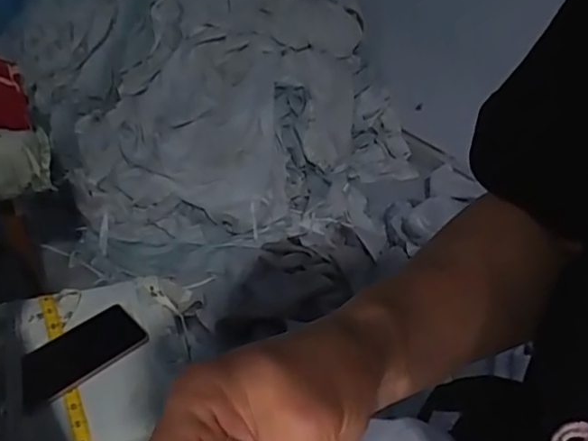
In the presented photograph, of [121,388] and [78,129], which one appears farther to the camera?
[78,129]

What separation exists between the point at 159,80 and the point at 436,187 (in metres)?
0.887

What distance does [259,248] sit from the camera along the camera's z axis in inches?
60.98

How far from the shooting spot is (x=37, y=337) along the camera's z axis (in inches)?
28.03

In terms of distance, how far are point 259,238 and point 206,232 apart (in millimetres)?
149

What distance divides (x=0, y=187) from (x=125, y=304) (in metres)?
0.459

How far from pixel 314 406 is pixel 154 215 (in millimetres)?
1414

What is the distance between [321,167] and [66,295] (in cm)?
112.4

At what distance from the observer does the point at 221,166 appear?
5.543 ft

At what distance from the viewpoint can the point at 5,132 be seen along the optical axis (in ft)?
3.266

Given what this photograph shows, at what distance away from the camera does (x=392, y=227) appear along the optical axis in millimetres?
1637

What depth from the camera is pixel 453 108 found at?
202.7 centimetres

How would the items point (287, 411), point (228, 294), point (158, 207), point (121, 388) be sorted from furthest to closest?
point (158, 207)
point (228, 294)
point (121, 388)
point (287, 411)

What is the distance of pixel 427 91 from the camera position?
2.035 m

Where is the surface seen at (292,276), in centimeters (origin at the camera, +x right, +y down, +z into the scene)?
(-0.4, 13.8, 141.6)

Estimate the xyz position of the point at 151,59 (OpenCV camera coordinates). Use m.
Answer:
(-0.439, -0.496, 1.751)

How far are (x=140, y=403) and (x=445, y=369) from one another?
0.452 metres

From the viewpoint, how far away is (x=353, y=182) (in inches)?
72.39

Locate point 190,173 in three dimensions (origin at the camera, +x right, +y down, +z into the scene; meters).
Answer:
(-0.299, -0.136, 1.650)

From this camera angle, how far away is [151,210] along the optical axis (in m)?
1.581

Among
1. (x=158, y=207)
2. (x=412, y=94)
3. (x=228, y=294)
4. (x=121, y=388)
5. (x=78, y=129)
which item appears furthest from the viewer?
(x=412, y=94)

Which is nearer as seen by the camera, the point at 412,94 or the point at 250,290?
the point at 250,290

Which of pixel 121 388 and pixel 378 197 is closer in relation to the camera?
pixel 121 388
